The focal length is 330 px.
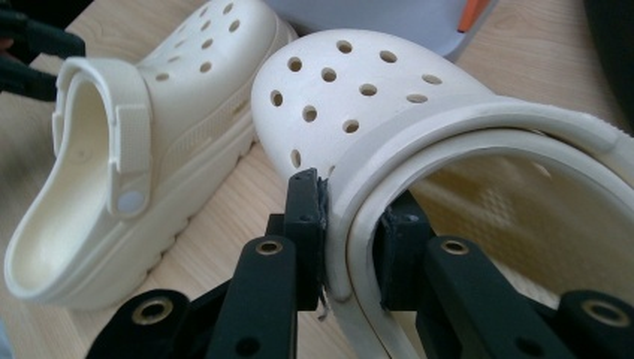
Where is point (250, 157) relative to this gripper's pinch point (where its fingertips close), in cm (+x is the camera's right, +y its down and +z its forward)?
(-5.9, -2.3, 13.5)

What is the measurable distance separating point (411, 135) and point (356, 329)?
5.3 centimetres

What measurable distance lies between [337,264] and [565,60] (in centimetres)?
21.2

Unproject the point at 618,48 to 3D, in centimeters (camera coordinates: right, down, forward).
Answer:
(16.1, -7.0, 17.3)

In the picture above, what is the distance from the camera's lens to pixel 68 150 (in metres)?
0.217

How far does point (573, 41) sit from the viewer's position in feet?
0.668

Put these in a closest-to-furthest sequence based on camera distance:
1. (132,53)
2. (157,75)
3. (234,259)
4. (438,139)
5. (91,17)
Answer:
1. (438,139)
2. (157,75)
3. (234,259)
4. (132,53)
5. (91,17)

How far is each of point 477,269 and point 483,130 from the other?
3.8 cm

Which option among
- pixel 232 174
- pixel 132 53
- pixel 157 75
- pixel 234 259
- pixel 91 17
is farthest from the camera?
pixel 91 17

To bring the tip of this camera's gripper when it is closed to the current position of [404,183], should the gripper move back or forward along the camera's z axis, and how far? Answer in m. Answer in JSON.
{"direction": "back", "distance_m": 0.030}

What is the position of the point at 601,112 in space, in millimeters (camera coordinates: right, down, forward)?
(160, -37, 181)

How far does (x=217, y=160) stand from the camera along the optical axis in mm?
229

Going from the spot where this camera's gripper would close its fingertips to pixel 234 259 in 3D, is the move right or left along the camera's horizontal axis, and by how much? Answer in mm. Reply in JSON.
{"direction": "left", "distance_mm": 64}

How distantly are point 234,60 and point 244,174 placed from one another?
81mm

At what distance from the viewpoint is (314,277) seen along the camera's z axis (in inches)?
3.06

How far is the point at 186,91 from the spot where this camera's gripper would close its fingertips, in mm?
131

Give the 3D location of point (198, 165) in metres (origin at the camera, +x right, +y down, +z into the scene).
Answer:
(-0.080, -0.009, 0.219)

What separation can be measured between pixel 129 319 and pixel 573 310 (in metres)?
0.075

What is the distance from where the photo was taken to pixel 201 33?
8.58 inches

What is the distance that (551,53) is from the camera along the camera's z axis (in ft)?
0.672

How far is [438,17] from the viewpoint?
23.0 cm

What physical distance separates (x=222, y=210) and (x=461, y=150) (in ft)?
0.619

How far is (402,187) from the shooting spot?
82 millimetres

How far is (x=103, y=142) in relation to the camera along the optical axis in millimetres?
234

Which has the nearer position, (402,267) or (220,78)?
(402,267)

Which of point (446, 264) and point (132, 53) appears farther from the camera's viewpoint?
point (132, 53)

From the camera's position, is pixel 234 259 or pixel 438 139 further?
pixel 234 259
